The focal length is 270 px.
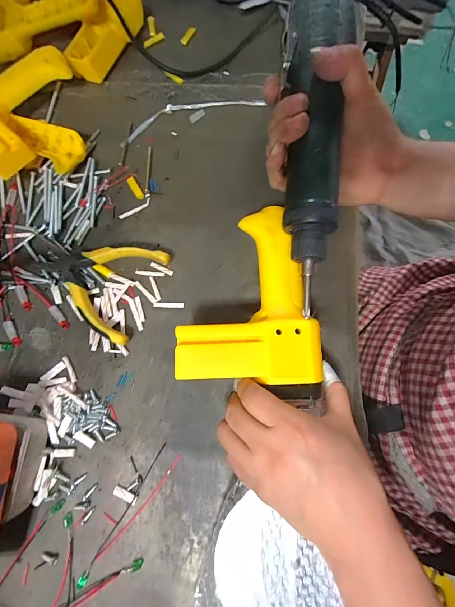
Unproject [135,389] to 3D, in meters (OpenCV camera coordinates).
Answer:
(-0.085, 0.081, 0.251)

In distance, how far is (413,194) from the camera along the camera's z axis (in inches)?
8.74

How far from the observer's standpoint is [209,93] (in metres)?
0.335

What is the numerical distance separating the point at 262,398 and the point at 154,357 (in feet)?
0.393

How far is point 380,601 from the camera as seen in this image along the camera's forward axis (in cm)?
14.2

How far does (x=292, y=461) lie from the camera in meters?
0.164

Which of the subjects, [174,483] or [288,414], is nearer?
[288,414]

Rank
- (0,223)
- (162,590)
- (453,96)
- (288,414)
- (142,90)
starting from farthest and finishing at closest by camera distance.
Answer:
(453,96)
(142,90)
(0,223)
(162,590)
(288,414)

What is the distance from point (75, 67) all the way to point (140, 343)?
1.137 ft

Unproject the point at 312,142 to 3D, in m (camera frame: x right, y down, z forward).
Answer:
(0.061, -0.115, 0.194)

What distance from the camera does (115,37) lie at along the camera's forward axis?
1.116ft

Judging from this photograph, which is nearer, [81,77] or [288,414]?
[288,414]

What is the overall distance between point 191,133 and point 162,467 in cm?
35.8

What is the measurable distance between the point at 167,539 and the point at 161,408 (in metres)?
0.104

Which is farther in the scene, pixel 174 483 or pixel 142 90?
pixel 142 90

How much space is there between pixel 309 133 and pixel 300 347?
15.5cm

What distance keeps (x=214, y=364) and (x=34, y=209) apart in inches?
10.83

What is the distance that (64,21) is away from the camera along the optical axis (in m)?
0.343

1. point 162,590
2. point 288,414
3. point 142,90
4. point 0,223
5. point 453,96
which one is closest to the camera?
point 288,414

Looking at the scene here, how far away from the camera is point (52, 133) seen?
12.32 inches

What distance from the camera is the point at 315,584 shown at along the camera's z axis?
0.190 metres

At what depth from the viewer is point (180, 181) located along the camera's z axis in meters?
0.310

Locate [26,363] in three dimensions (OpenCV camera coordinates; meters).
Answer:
(-0.194, 0.058, 0.263)
